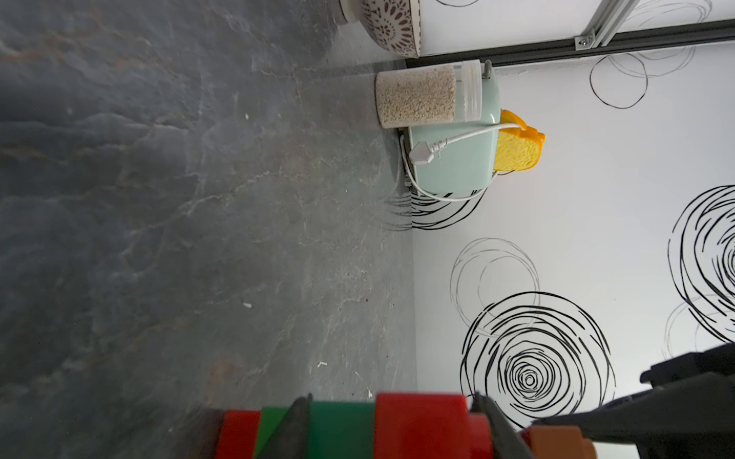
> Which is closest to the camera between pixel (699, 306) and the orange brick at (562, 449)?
The orange brick at (562, 449)
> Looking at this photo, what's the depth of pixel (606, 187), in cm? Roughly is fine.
69 cm
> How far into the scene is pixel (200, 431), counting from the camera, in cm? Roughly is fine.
12 cm
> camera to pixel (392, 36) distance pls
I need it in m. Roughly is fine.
0.26 m
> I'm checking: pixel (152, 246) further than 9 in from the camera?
No
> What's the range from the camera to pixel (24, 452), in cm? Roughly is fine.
7 cm
